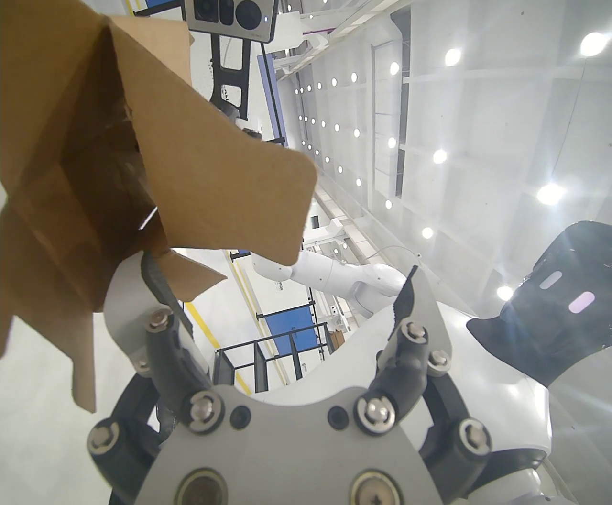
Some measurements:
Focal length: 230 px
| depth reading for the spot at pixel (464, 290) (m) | 4.0 |
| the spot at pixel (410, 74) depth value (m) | 3.7 |
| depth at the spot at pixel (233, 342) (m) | 2.7 |
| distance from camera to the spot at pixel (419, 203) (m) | 4.4 |
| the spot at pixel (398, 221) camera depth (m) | 5.1 |
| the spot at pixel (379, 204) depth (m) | 5.6 |
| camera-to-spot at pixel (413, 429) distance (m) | 0.3 |
